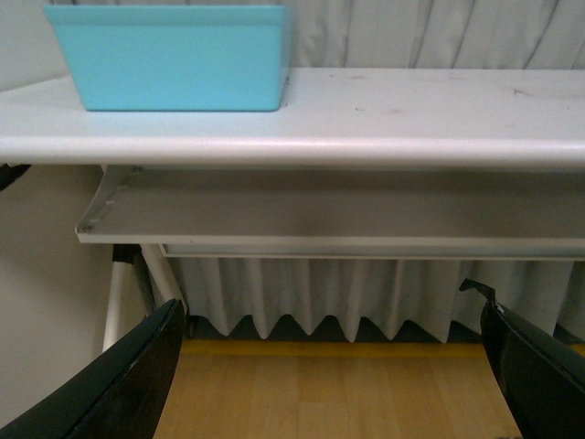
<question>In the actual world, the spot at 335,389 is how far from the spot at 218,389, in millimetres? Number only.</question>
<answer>271</answer>
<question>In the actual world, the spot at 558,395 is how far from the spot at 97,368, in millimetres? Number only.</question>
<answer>92</answer>
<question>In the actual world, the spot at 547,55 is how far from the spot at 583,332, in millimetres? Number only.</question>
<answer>643</answer>
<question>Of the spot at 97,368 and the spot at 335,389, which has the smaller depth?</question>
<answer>spot at 97,368</answer>
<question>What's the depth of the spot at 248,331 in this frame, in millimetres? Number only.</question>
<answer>947</answer>
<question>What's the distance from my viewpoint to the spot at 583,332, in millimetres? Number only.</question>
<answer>857</answer>
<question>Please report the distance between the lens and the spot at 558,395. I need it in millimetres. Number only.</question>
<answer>73</answer>
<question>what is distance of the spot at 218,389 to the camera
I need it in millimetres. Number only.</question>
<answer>849</answer>
